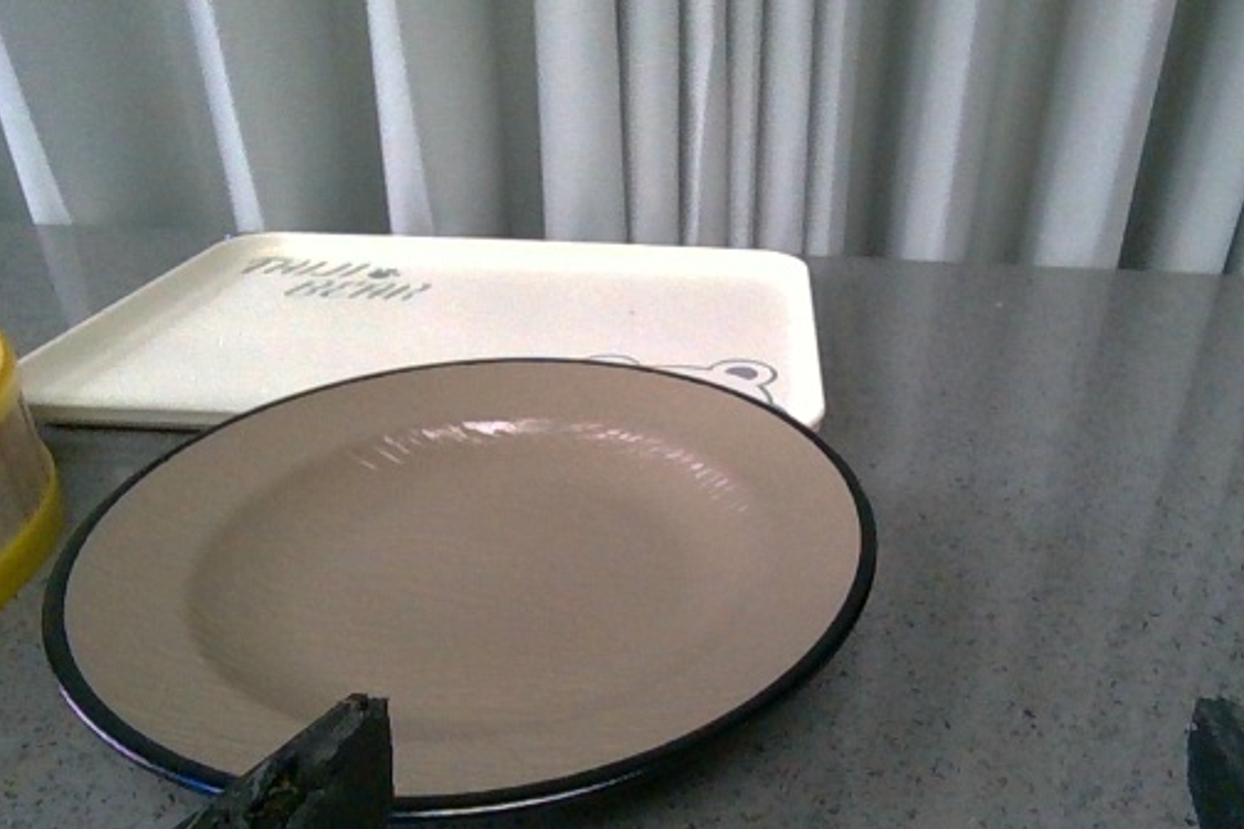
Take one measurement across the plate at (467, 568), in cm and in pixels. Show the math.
True size ≈ 20.9 cm
Edge pixels: (50, 588), (870, 588)
Apparent size = 870 - 50 = 820 px
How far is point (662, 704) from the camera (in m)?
0.23
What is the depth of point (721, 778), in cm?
26.2
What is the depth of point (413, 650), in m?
0.28
